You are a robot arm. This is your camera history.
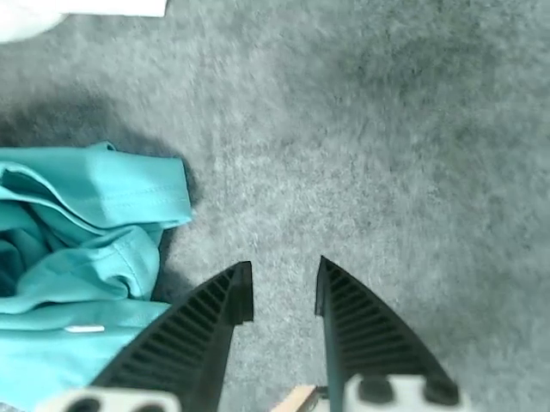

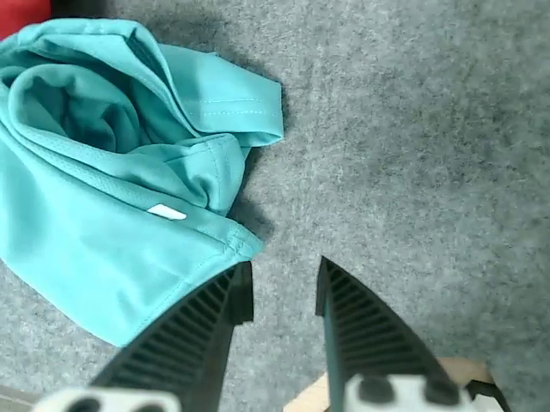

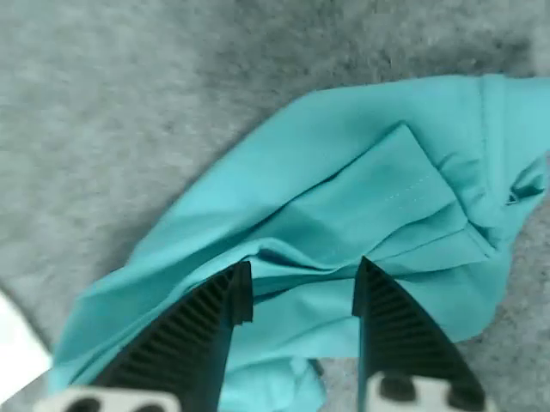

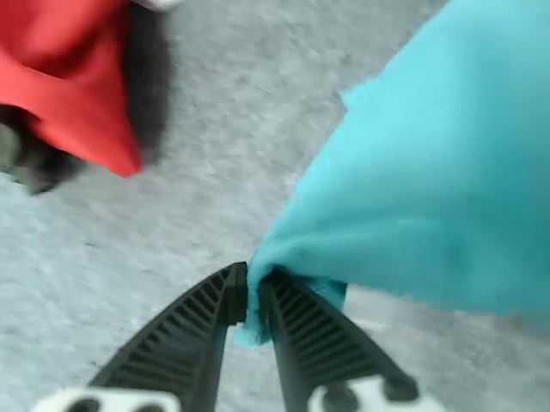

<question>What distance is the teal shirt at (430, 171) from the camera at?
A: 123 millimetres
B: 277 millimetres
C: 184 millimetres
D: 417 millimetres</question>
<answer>A: 123 millimetres</answer>
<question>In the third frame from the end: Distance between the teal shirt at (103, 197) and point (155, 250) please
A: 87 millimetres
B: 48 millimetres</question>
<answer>B: 48 millimetres</answer>
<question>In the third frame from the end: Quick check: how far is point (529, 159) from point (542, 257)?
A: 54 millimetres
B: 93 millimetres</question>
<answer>A: 54 millimetres</answer>
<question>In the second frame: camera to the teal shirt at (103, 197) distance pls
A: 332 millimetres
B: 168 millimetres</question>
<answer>B: 168 millimetres</answer>
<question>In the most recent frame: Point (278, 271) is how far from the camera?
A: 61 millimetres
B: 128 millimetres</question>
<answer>B: 128 millimetres</answer>
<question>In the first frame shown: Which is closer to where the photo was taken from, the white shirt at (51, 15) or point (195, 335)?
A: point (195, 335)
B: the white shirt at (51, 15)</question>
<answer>A: point (195, 335)</answer>
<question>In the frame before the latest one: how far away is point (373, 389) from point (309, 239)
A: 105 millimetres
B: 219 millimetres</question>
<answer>A: 105 millimetres</answer>
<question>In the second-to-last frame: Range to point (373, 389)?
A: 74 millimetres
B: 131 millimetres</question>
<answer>A: 74 millimetres</answer>
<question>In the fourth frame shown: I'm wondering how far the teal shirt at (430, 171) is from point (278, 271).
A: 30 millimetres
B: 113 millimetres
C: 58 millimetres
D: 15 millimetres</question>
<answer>C: 58 millimetres</answer>
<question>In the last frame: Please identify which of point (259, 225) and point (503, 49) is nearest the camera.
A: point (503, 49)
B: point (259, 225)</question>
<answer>A: point (503, 49)</answer>
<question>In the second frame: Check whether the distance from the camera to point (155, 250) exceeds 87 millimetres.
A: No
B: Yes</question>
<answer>B: Yes</answer>
